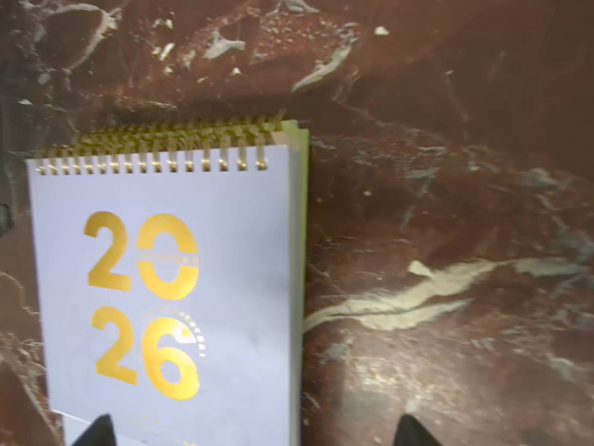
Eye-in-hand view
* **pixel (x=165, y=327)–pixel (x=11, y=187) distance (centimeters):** 22.2
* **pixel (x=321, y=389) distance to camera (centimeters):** 19.1
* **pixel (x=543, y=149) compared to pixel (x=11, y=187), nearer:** pixel (x=543, y=149)
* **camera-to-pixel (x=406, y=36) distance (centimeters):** 16.8
